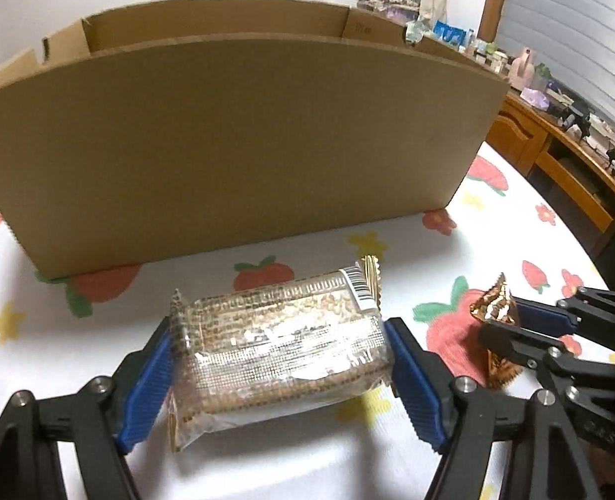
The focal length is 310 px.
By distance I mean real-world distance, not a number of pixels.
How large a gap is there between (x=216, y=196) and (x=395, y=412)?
13.3cm

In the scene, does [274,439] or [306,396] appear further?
[274,439]

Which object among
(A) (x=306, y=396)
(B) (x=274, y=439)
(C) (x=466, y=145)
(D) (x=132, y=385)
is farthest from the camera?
(C) (x=466, y=145)

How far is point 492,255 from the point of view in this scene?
0.215 meters

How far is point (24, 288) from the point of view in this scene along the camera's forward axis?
129 mm

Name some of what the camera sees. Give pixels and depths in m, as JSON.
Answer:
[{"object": "open cardboard box", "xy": [226, 148], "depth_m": 0.113}]

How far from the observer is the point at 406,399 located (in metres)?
0.089

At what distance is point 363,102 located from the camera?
0.385 ft

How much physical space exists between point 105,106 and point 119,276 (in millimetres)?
105

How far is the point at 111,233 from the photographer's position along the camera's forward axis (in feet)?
0.400

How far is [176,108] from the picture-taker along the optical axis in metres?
0.091

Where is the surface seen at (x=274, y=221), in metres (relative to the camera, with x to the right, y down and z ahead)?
(-0.017, -0.015, 0.159)

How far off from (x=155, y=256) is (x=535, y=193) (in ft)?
1.324

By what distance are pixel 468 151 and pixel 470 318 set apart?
10.6 cm

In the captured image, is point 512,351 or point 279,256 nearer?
point 512,351

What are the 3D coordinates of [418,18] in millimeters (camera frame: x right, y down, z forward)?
(743, -1458, 1458)

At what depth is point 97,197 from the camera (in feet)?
0.342

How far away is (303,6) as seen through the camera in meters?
0.253
